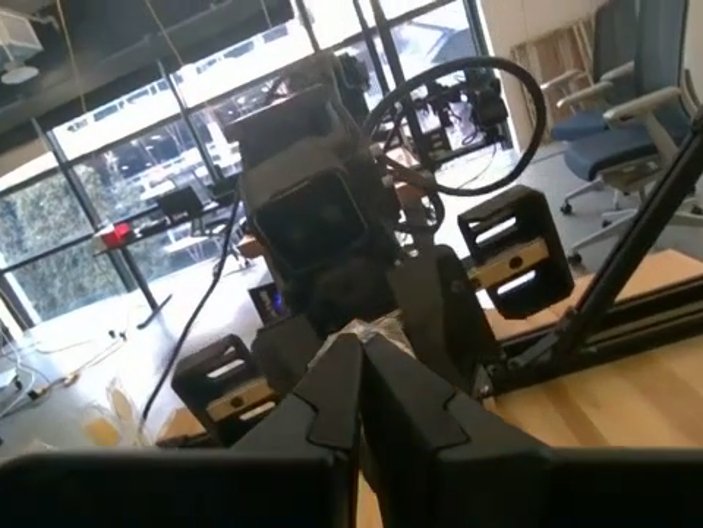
Determine whether the spot at pixel (202, 277) is located at a distance greater than 6.8 feet from the camera. Reply YES or NO. -> YES.
For this image, determine the depth of the spot at pixel (91, 24). -> 13.0 feet.
The spot at pixel (30, 229): less than 22 feet from camera? Reply YES or NO. -> YES.
